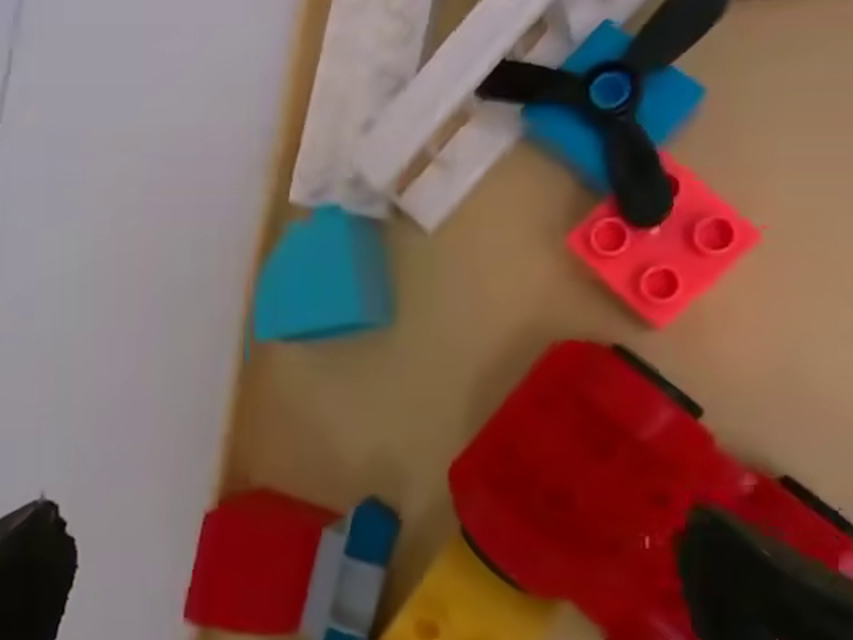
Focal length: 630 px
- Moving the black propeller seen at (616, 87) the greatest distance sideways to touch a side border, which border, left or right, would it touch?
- left
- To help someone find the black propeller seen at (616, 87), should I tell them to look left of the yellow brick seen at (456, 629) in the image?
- no
